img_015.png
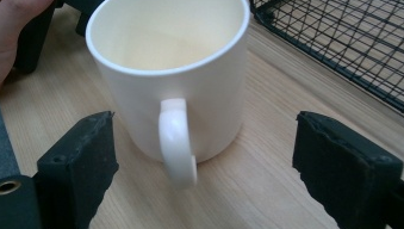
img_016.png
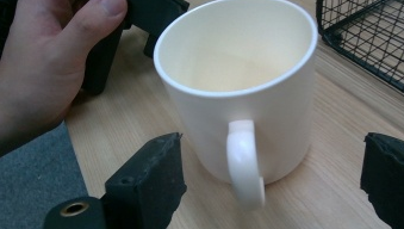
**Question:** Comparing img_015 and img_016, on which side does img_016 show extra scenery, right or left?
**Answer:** Left

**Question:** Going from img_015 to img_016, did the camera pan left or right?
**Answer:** Left

